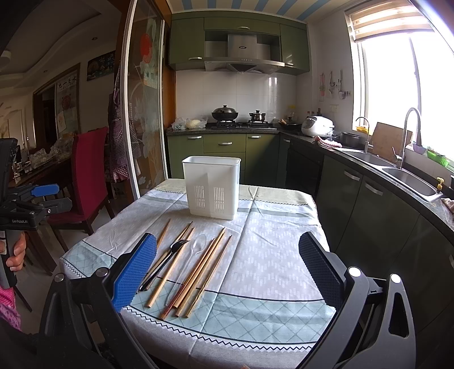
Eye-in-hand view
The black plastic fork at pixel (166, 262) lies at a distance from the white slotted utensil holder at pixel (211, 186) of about 21.0 centimeters.
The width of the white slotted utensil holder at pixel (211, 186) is 14.0 centimeters.
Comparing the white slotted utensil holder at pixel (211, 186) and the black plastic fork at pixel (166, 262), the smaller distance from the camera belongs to the black plastic fork.
